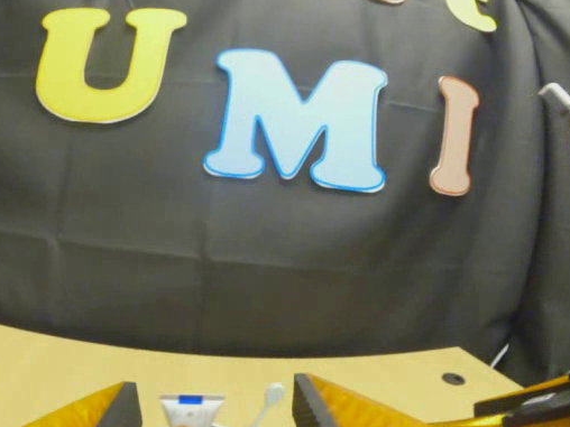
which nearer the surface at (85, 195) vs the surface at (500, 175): surface at (85, 195)
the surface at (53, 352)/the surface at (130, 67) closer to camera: surface at (53, 352)
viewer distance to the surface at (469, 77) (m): 0.928
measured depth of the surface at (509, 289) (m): 1.017
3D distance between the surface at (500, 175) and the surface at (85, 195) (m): 1.148
